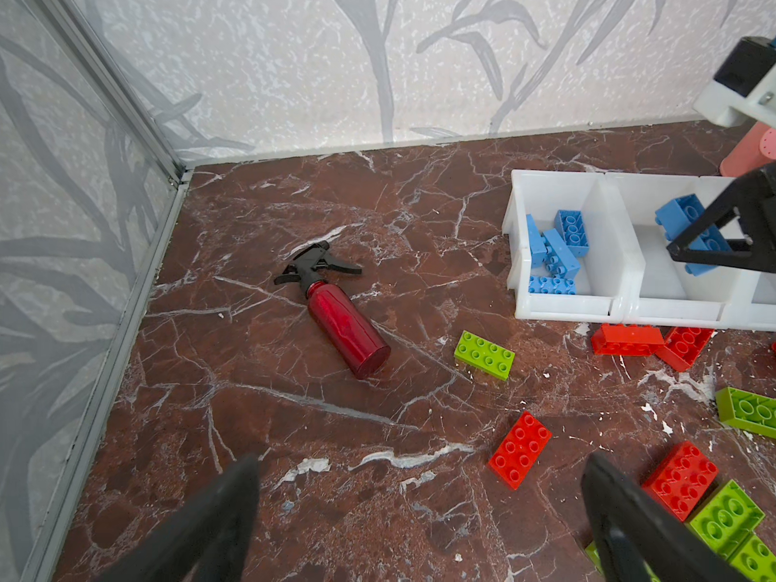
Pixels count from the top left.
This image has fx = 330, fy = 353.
Which piece, left or right, would the lime green studded plastic brick at pixel <769, 417> land in if the picture were sliced top to bottom at a point between the red lego at pixel <526, 439> and the lime green studded plastic brick at pixel <769, 417>? Answer in JSON. Answer: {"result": "right"}
If this photo were flipped left-to-right, on which side would the lime green studded plastic brick at pixel <769, 417> appear, left or right? Answer in JSON. Answer: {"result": "left"}
Would a small rightward shift of the gripper, as seen by the wrist camera, take it away from or toward the red lego at pixel <526, 439>? Answer in JSON. Answer: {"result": "toward"}
